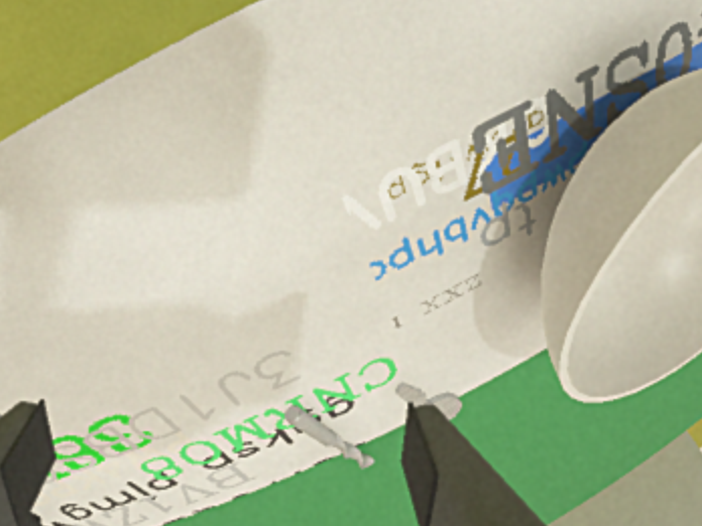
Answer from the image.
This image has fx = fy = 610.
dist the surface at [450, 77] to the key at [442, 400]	16.2 cm
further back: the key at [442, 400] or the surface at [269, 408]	the key at [442, 400]
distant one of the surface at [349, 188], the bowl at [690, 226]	the bowl at [690, 226]
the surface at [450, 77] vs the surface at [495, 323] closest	the surface at [450, 77]
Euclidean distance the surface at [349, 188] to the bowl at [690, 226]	16.9 cm
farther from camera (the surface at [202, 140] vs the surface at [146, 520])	the surface at [146, 520]
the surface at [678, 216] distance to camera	24.6 cm
